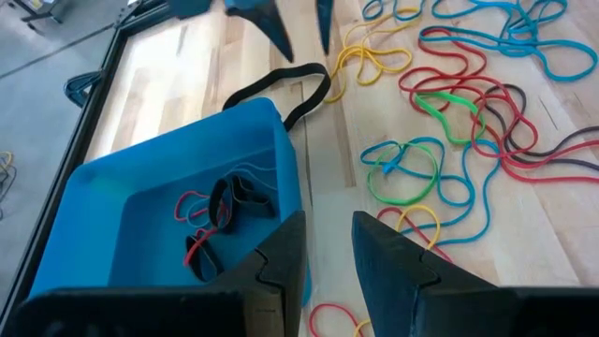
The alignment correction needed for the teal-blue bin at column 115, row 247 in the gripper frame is 23 centimeters left and 15 centimeters down.
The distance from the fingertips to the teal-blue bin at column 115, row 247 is 34 centimeters.
